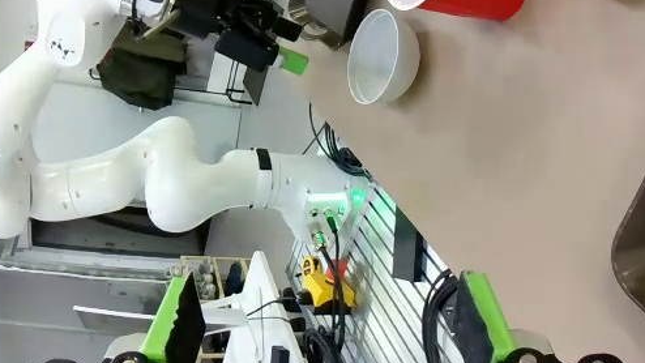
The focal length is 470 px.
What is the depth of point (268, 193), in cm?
88.9
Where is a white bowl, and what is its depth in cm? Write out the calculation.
Pixel: (380, 46)
Opposite edges: (383, 9), (383, 102)
Size in the image = 102 - 9 = 93 px
True size ≈ 11.0 cm
Distance = focal length × true size / size in the image = 470 × 11.0 / 93 = 55.6 cm
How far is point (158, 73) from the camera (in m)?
3.245
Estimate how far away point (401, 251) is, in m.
0.752
